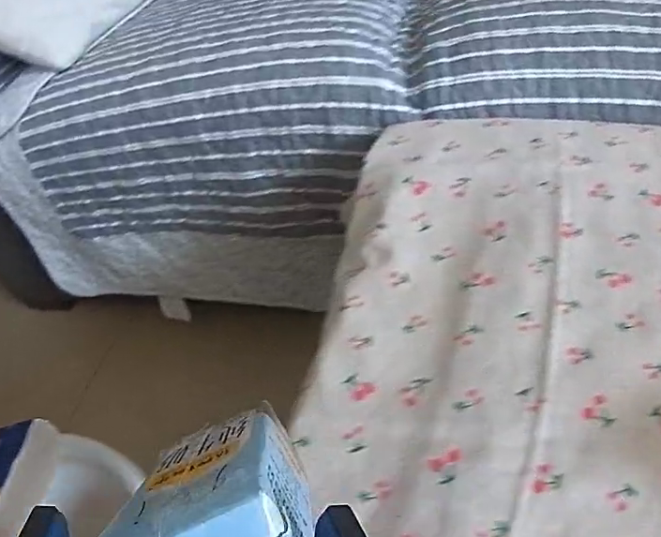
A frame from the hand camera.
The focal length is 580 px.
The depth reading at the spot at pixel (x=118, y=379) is 77.9 cm.
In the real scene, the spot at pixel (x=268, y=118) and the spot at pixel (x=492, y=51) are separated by 19.8 cm, point to point.
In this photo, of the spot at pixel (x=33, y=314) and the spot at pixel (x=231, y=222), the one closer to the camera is the spot at pixel (x=231, y=222).
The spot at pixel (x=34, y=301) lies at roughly 95.9 cm from the camera.
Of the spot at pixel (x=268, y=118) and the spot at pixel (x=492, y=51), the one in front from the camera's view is the spot at pixel (x=492, y=51).
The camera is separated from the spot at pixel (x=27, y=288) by 89.7 cm.
